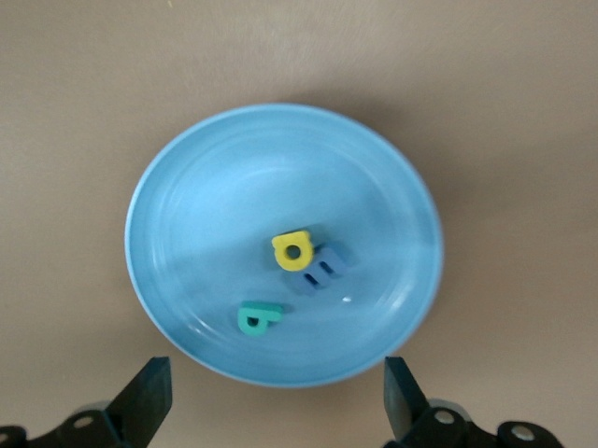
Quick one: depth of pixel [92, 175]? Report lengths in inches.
about 9.1 inches
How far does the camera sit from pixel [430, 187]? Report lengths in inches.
about 9.0 inches
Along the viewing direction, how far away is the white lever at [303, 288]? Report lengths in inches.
no white lever in this image
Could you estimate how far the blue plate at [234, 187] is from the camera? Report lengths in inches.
about 9.0 inches
